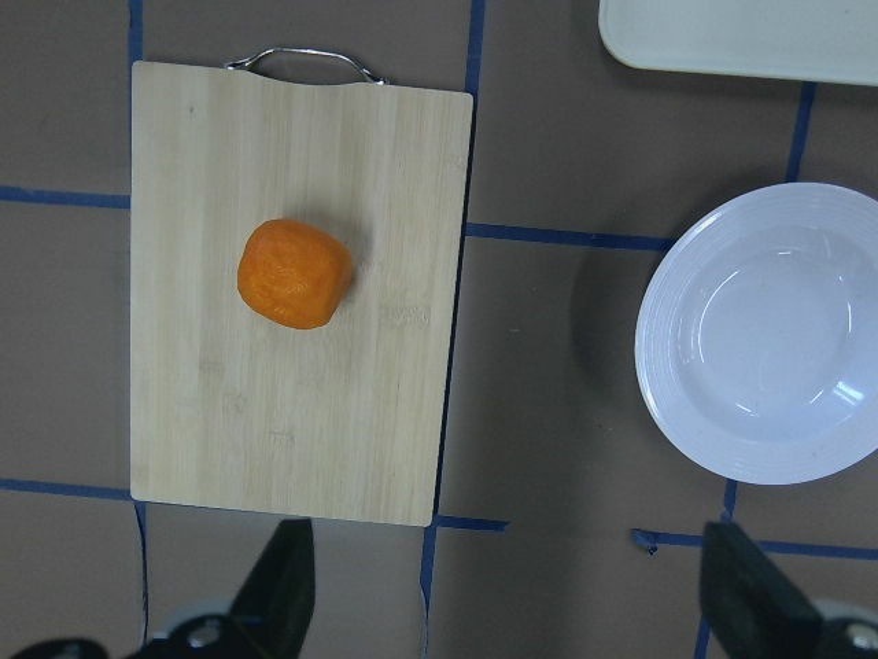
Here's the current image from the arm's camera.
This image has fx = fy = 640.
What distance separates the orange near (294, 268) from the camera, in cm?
The orange near (294, 268) sits about 41.1 centimetres away.
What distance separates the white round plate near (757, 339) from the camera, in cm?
The white round plate near (757, 339) sits about 48.8 centimetres away.
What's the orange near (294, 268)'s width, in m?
That'd be about 0.071 metres.
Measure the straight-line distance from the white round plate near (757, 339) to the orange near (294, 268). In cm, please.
I get 35.0 centimetres.
